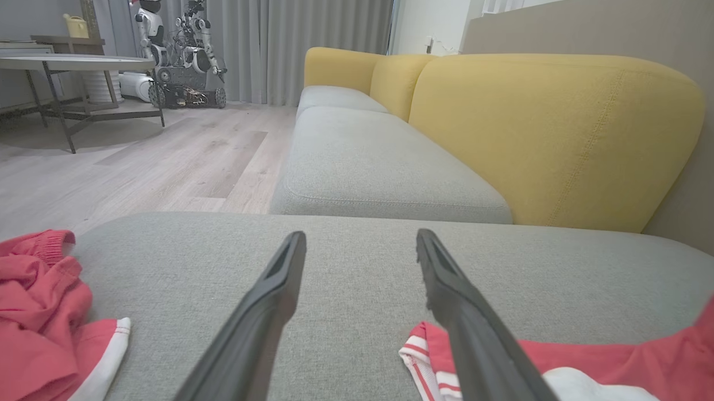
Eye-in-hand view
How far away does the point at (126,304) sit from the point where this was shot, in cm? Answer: I'd estimate 24.0 cm.
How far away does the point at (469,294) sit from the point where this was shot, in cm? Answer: I'd estimate 7.4 cm.
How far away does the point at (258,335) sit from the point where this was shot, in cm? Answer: I'd estimate 6.2 cm.
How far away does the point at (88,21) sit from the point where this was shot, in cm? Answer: I'd estimate 232.4 cm.
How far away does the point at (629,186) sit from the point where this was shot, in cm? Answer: I'd estimate 57.5 cm.
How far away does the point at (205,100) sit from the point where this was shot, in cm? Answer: I'd estimate 286.5 cm.
